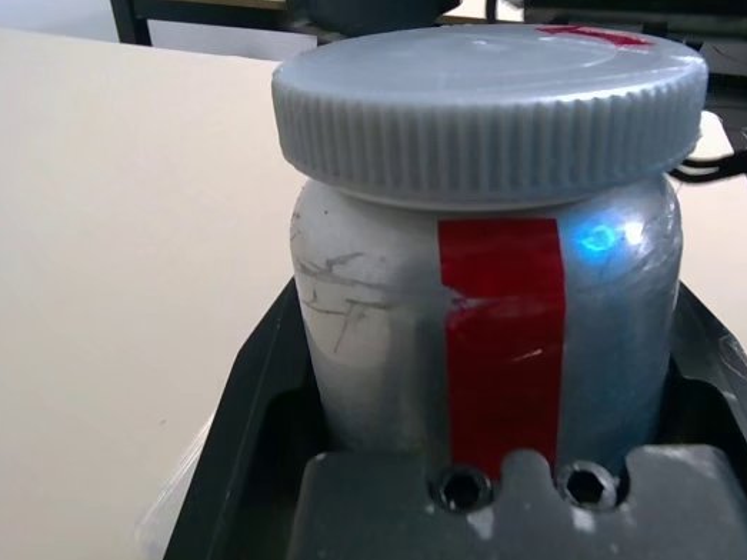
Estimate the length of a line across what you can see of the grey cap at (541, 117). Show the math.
True span ≈ 5.4 cm
Edges: (276, 117), (699, 117)
Apparent span = 699 − 276 = 423 px
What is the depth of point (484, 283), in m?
0.07
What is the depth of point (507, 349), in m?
0.07
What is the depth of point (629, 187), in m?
0.07
